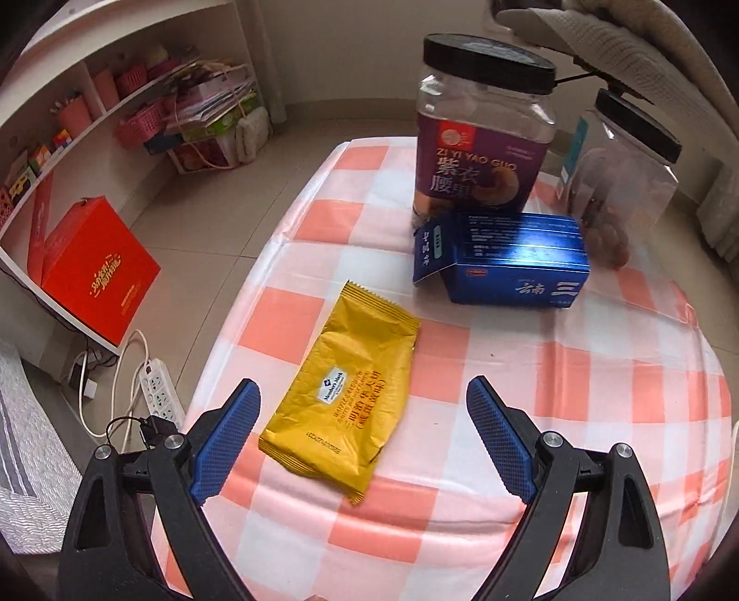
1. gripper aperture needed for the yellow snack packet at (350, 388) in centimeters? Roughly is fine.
about 7 centimeters
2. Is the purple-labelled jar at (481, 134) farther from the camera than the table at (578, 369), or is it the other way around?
the table
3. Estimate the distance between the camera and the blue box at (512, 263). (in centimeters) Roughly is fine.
about 17 centimeters
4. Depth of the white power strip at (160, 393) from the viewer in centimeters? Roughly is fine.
about 43 centimeters
